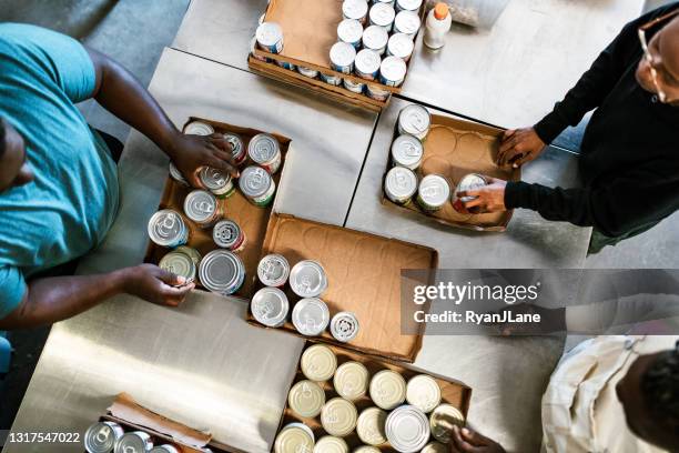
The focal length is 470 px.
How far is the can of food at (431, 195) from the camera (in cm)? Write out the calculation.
Endpoints: (433, 173), (433, 211)
Real size ~ 11.4 cm
Size in pixels = 211 - 173 = 38 px
Depth = focal length * real size / size in pixels = 470 * 11.4 / 38 = 141.0 cm
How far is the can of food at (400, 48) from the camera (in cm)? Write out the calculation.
Endpoints: (388, 41), (413, 49)
Real size ~ 8.1 cm
Size in pixels = sqrt((413 - 388)**2 + (49 - 41)**2) = 26 px
Depth = focal length * real size / size in pixels = 470 * 8.1 / 26 = 146.4 cm
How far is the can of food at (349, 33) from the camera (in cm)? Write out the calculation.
Endpoints: (356, 20), (356, 48)
Real size ~ 8.4 cm
Size in pixels = 48 - 20 = 28 px
Depth = focal length * real size / size in pixels = 470 * 8.4 / 28 = 141.0 cm
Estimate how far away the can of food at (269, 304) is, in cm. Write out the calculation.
Endpoints: (269, 287), (269, 327)
Real size ~ 10.8 cm
Size in pixels = 327 - 287 = 40 px
Depth = focal length * real size / size in pixels = 470 * 10.8 / 40 = 126.9 cm
